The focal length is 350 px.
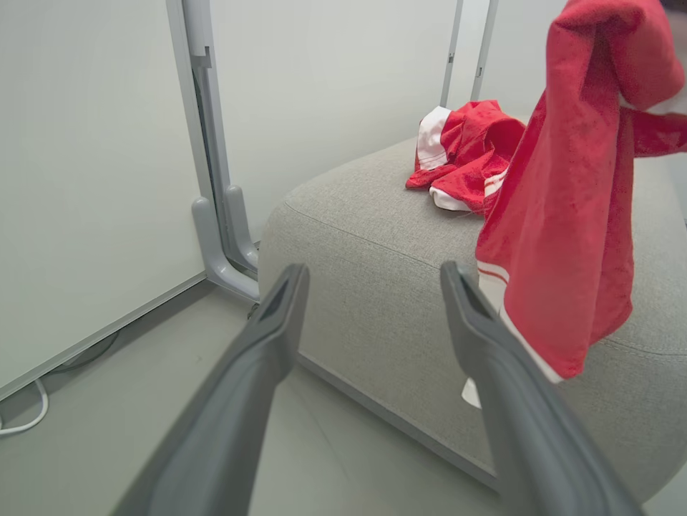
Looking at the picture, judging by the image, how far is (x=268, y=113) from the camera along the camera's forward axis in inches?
30.08

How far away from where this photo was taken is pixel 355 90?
3.110 ft

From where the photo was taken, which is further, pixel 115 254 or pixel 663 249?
pixel 115 254

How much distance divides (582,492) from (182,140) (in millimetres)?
717

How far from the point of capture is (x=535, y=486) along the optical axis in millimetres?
46

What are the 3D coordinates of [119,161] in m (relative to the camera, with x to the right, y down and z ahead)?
(-0.347, -0.150, 0.571)

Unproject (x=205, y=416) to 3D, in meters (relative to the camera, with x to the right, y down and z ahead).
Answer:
(-0.024, 0.028, 0.064)

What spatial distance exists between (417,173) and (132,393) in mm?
595

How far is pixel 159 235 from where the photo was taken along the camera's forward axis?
26.42 inches

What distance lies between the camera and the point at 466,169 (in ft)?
1.266

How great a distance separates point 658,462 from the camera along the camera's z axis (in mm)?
275

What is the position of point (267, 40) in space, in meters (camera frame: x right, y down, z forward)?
(-0.150, -0.431, 0.691)

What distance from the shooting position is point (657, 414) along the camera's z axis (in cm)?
26.2

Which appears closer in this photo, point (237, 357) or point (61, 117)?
point (237, 357)

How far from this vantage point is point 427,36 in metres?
1.118

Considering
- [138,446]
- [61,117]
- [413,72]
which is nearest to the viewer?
[61,117]

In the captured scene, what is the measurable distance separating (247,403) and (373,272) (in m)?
0.333

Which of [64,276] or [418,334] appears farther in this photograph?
[64,276]

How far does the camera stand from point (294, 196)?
0.508m

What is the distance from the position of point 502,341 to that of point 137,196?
2.216 ft

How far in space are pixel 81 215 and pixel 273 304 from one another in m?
0.602

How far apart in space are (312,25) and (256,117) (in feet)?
0.805

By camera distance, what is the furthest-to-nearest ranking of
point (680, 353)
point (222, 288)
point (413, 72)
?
point (413, 72), point (222, 288), point (680, 353)
